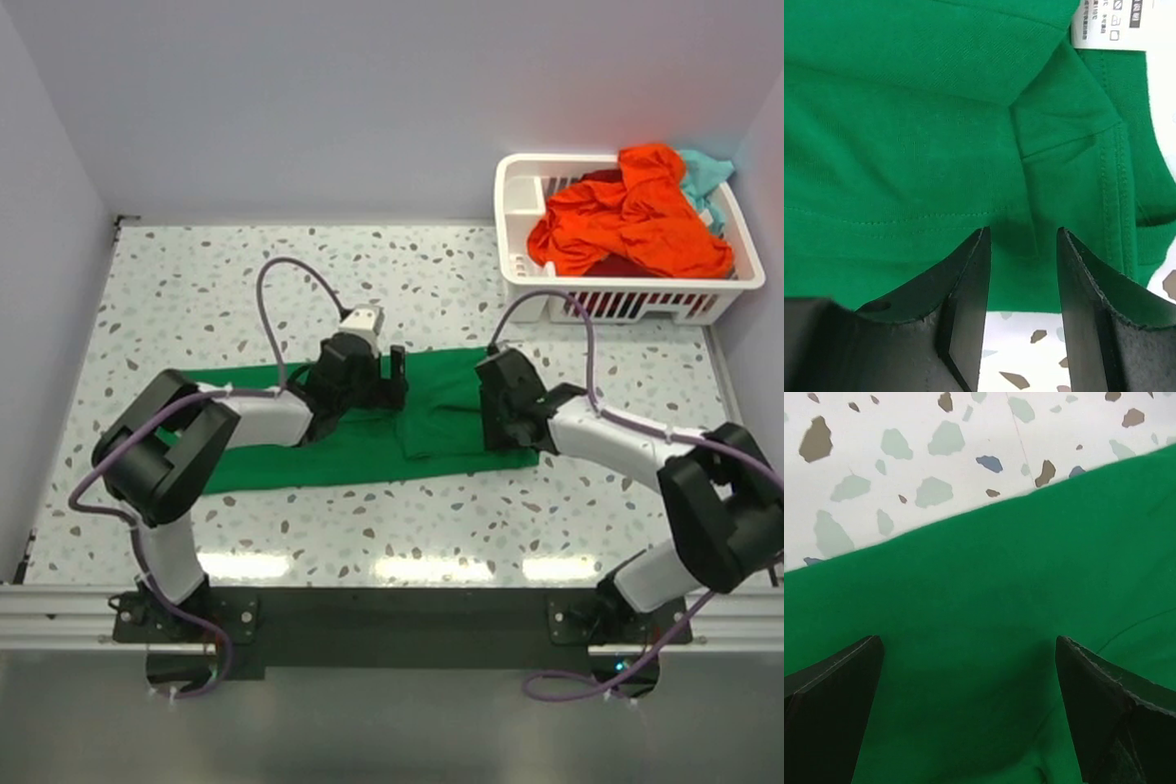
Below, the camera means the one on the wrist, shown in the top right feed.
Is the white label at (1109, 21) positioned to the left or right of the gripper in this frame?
right
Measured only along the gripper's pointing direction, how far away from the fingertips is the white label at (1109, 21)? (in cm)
5.7 cm
